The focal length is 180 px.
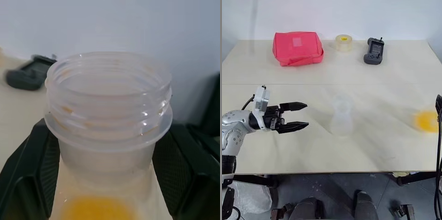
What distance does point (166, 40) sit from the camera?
32.57 inches

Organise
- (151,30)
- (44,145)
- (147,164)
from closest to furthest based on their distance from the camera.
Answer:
(44,145) < (147,164) < (151,30)

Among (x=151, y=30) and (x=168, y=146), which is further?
(x=151, y=30)

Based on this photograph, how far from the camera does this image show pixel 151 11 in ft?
2.50

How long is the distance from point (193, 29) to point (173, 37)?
0.296 feet

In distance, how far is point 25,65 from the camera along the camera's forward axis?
20.81 inches

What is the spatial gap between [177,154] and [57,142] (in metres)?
0.04

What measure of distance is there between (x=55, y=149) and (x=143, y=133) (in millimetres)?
34

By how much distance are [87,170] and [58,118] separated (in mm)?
25

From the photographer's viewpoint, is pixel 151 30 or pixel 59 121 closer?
pixel 59 121

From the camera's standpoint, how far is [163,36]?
81.8cm

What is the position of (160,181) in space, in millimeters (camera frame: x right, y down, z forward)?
(21, 30, 78)

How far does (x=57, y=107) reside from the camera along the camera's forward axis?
0.218ft

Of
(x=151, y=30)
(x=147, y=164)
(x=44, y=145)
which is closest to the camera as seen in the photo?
(x=44, y=145)

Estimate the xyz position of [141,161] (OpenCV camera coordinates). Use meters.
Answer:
(0.013, 0.022, 0.078)

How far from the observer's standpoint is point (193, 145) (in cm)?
6.7

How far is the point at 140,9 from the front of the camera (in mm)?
753

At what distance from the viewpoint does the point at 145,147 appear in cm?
6.9

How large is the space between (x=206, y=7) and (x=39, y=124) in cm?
95.1

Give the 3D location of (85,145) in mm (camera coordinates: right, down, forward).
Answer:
(-9, 12, 64)

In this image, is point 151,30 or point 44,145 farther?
point 151,30

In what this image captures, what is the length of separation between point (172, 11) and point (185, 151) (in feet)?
2.83

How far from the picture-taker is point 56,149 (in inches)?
2.76
